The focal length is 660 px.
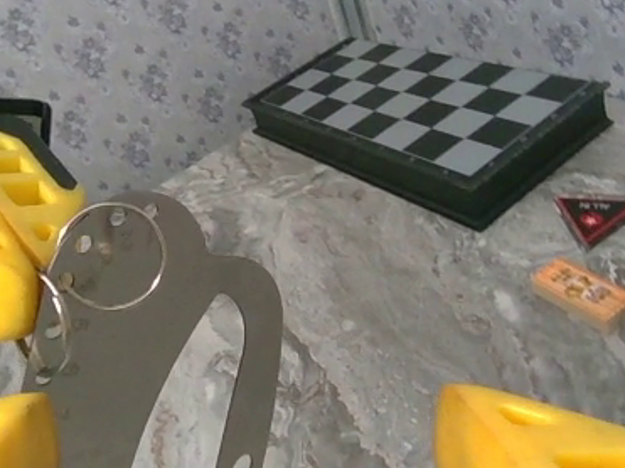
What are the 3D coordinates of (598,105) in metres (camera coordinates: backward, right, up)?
(-0.599, 0.250, 0.114)

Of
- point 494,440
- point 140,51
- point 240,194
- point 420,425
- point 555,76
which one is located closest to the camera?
point 494,440

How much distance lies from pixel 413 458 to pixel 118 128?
53.7 centimetres

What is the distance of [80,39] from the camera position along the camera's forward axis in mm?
713

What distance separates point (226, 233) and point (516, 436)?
0.590 metres

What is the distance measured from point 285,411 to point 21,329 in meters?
0.359

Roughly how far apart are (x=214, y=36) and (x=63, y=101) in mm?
211

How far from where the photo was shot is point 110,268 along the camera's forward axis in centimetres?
13.6

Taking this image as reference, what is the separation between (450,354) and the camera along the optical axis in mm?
471

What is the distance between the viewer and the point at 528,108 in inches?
23.67

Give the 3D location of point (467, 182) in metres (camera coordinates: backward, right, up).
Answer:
(-0.544, 0.123, 0.042)

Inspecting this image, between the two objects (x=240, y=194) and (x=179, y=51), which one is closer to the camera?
(x=240, y=194)

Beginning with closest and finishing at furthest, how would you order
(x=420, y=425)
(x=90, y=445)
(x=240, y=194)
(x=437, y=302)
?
1. (x=90, y=445)
2. (x=420, y=425)
3. (x=437, y=302)
4. (x=240, y=194)

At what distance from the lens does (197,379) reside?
51.6 centimetres

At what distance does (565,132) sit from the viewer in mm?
582

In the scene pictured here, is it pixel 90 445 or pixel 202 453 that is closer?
pixel 90 445

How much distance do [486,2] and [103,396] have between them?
70.4cm

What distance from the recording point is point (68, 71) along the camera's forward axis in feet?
2.357

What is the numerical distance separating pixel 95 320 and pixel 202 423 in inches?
14.45

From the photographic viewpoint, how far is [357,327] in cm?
51.3

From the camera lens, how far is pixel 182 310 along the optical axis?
0.145 metres

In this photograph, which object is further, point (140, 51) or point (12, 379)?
point (140, 51)

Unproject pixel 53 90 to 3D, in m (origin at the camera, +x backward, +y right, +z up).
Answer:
(-0.716, -0.297, 0.164)
